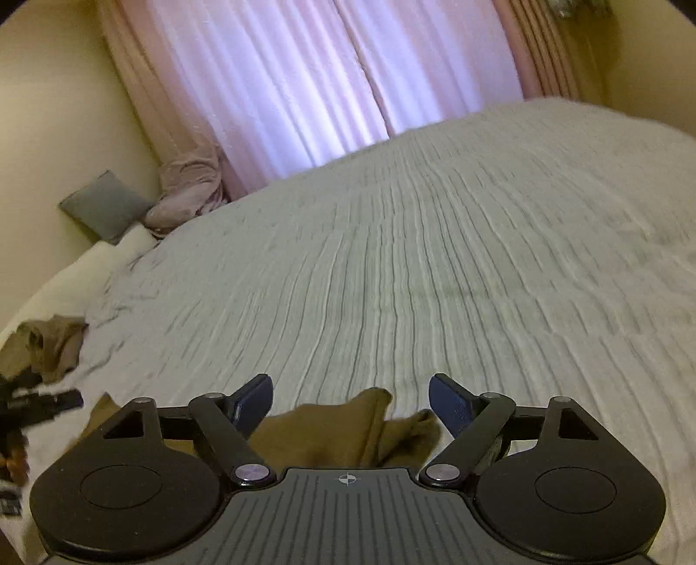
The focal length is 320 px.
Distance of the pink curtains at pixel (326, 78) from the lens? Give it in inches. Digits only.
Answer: 57.7
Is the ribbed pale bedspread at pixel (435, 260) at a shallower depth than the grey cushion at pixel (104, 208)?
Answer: Yep.
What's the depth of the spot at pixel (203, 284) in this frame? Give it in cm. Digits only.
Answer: 67.4
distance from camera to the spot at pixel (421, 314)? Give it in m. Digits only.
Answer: 0.320
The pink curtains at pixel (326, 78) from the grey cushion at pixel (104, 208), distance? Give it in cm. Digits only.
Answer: 136.1
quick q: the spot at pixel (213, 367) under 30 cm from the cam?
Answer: Nope.
